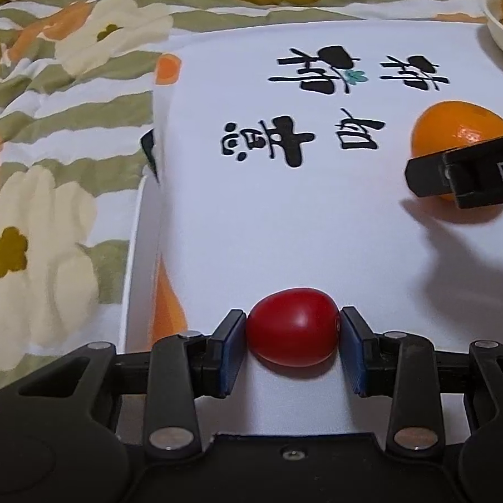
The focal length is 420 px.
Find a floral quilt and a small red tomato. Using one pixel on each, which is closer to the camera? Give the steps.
Floral quilt: at (19, 113), depth: about 61.2 cm
Small red tomato: at (294, 324), depth: about 14.1 cm
Comparison: 14.1 < 61.2
Answer: small red tomato
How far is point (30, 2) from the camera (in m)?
0.918
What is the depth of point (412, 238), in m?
0.197
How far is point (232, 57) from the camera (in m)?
0.308
